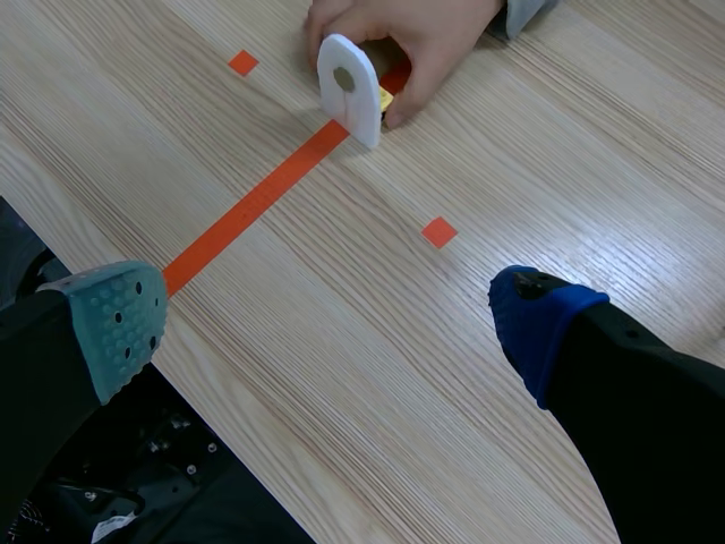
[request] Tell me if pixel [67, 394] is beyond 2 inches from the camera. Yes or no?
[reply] yes
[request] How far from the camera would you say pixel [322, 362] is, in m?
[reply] Looks like 0.308 meters.
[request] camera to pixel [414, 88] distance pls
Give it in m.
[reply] About 0.338 meters from the camera.
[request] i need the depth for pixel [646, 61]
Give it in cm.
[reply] About 38.0 centimeters from the camera.
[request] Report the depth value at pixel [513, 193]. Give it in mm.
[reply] Roughly 346 millimeters.
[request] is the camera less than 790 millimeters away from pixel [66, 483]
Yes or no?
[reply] yes
